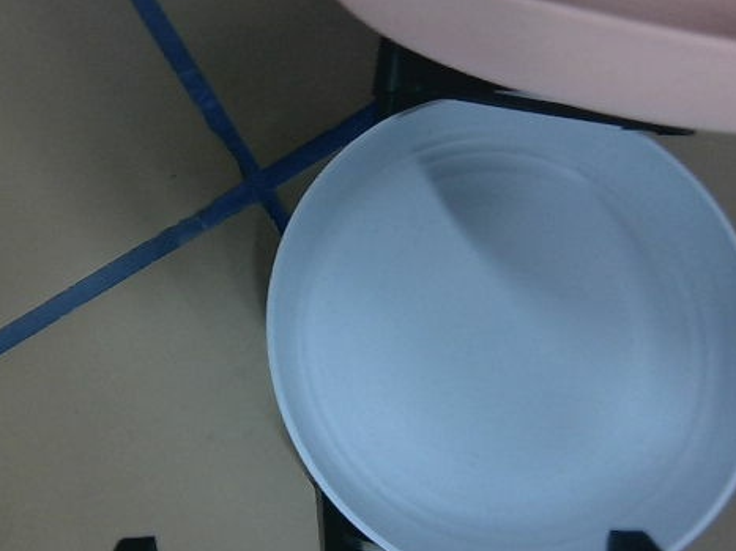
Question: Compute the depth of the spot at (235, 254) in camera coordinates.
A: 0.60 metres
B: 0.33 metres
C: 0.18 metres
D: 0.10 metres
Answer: B

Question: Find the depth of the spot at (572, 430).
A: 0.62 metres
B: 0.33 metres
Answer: B

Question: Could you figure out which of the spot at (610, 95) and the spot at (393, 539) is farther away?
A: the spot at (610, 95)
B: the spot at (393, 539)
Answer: B

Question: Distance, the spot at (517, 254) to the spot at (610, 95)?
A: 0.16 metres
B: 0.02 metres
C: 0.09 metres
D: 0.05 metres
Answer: A

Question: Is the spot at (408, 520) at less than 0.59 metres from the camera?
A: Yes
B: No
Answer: A

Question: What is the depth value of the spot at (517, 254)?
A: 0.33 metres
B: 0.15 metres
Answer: A

